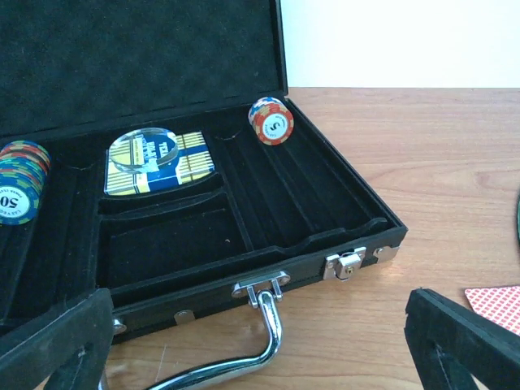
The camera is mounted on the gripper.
<question>Is the red-backed card left or right of the robot hand?
Options: right | left</question>
<answer>right</answer>
<question>Camera-to-red-backed card range?
Options: 7.7 in | 12.9 in</question>
<answer>7.7 in</answer>
